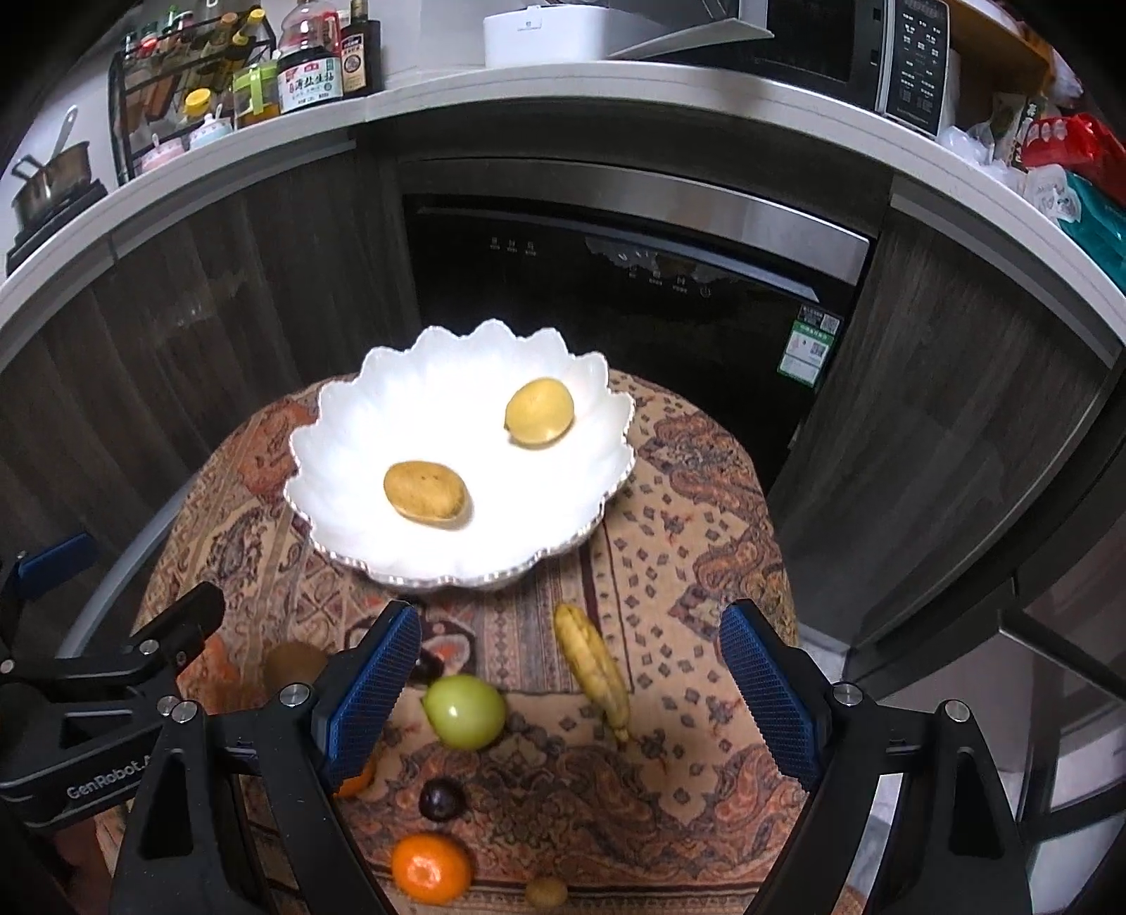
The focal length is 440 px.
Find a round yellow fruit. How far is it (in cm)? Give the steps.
Pixel: (540, 412)
Edges: (504, 428), (573, 400)
Apparent size = √((573 - 504)² + (428 - 400)²) = 74 px
Actual size ≈ 6.3 cm
Depth = focal length × actual size / apparent size = 440 × 6.3 / 74 = 37.5 cm
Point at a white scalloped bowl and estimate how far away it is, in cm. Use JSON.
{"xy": [338, 437], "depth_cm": 35.1}
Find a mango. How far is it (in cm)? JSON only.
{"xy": [424, 490], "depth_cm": 31.4}
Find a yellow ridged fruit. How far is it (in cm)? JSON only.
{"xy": [591, 662], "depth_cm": 24.6}
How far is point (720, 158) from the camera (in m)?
0.294
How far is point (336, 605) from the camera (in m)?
0.289
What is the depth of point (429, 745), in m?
0.231
